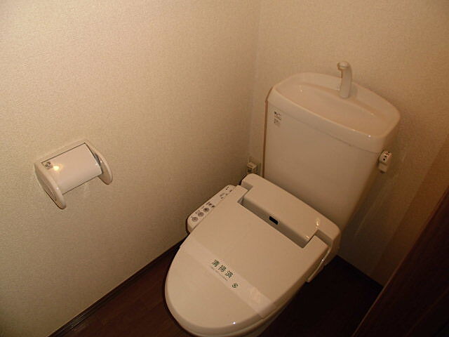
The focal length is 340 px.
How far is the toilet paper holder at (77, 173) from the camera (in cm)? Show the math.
Edges: (42, 189), (102, 156)
Real size ≈ 19.6 cm
Size in the image = √((102 − 42)² + (189 − 156)²) = 68 px
Depth = focal length × real size / size in the image = 340 × 19.6 / 68 = 98.0 cm
